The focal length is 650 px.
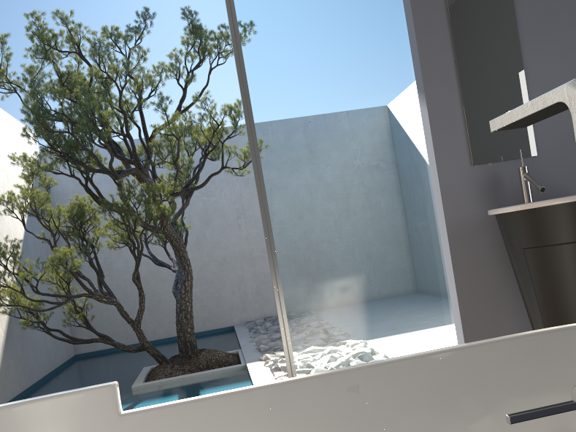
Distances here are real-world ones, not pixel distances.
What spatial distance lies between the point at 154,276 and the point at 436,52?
6398 mm

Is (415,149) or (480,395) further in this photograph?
(415,149)

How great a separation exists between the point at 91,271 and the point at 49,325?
4.16ft

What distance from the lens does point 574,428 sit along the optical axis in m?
1.57

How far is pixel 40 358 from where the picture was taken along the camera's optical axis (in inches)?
279

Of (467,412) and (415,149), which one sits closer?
(467,412)

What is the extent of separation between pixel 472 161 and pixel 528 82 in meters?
0.52

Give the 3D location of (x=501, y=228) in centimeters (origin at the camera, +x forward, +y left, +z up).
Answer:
(287, -96, -5)

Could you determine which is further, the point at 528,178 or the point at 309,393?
the point at 528,178

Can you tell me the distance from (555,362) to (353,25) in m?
2.24

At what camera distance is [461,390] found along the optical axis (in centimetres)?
157

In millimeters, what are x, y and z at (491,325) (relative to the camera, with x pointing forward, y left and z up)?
(3218, -1037, -555)

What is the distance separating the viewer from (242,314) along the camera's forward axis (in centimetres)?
900

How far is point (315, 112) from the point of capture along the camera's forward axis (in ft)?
10.8

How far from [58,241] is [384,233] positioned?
6544mm

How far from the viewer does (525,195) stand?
10.3 ft

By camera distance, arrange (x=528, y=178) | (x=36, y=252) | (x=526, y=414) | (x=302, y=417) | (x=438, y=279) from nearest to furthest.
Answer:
(x=526, y=414), (x=302, y=417), (x=528, y=178), (x=438, y=279), (x=36, y=252)

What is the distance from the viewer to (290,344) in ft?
10.5

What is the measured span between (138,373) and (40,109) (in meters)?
2.86

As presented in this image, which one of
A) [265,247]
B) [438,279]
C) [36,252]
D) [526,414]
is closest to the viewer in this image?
[526,414]

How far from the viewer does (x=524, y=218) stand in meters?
2.70

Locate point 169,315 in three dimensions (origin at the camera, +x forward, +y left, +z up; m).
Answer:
(8.88, 1.62, -1.37)

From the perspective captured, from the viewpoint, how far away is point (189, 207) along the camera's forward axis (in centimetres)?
901
